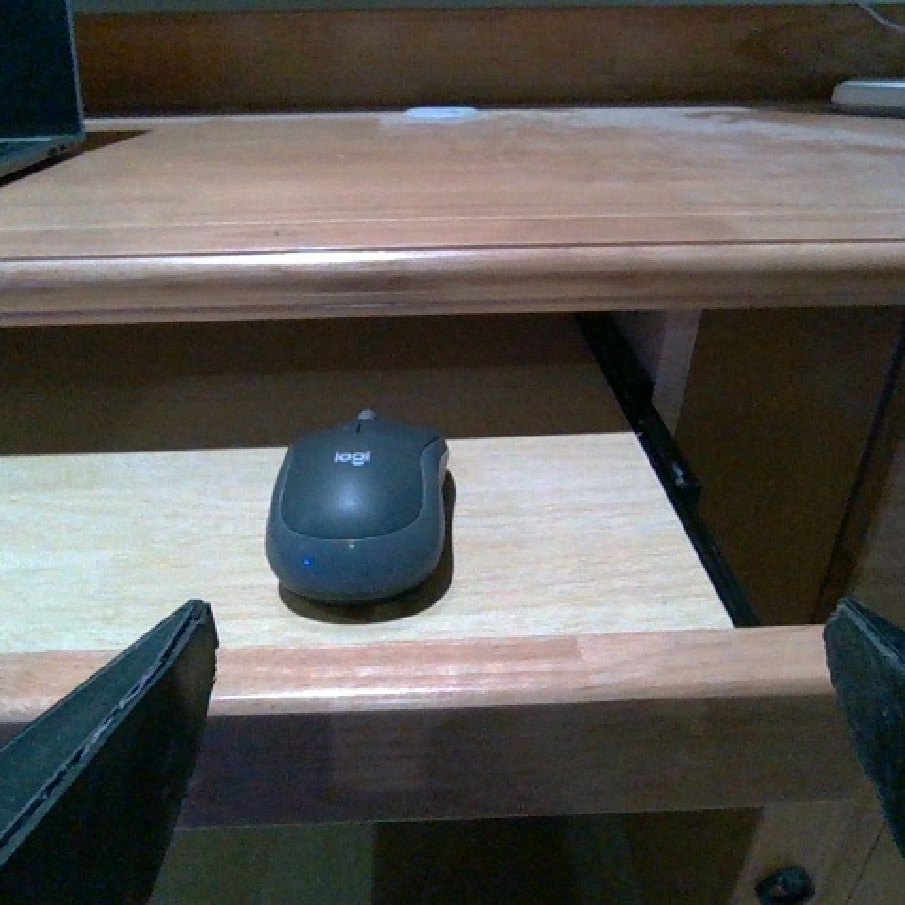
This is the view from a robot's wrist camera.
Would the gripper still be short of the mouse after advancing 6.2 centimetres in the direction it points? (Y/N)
Y
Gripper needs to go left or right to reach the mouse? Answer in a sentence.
It's left for the mouse.
